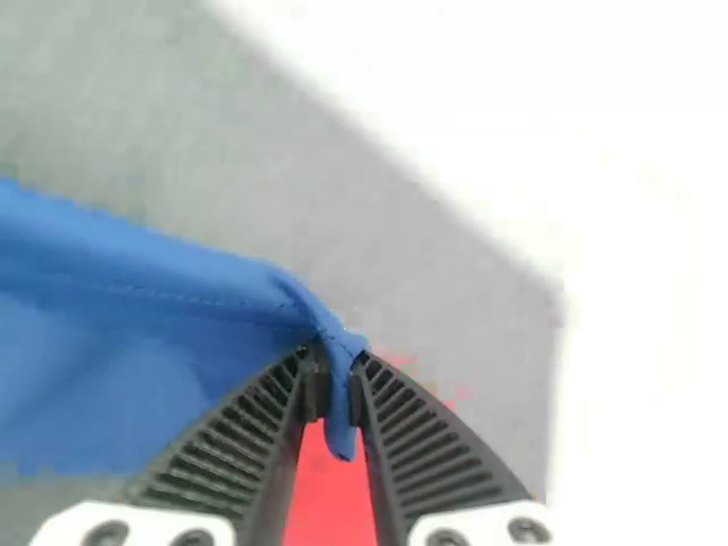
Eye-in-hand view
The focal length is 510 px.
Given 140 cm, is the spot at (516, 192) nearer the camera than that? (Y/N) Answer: Y
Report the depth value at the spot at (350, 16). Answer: Estimated at 47.6 cm.
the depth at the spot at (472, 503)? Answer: The spot at (472, 503) sits about 8.2 cm away.
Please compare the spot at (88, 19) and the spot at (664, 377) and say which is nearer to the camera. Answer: The closer one is the spot at (88, 19).
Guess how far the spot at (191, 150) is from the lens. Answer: It's roughly 43.3 cm from the lens.
